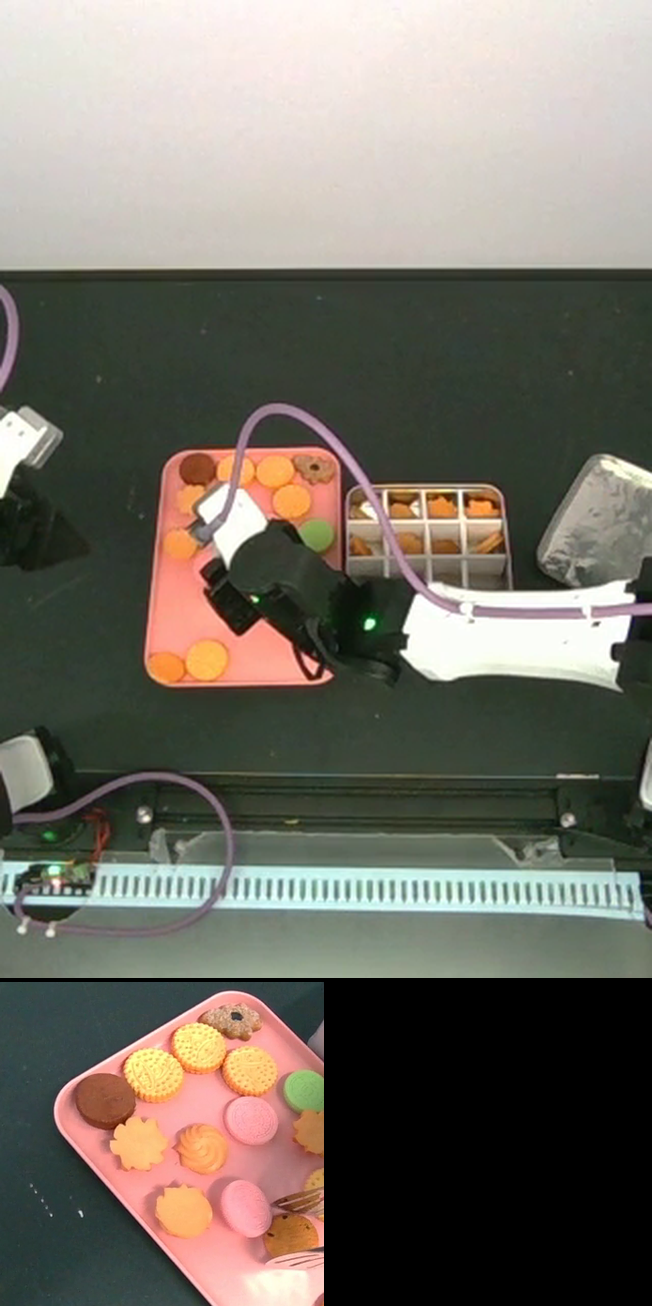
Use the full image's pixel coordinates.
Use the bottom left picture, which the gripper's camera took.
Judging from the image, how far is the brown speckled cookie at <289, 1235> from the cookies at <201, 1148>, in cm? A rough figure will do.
Roughly 9 cm
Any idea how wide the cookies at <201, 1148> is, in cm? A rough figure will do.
Roughly 4 cm
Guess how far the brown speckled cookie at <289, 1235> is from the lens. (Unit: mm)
Roughly 308 mm
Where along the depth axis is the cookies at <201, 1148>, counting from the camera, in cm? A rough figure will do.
Roughly 31 cm
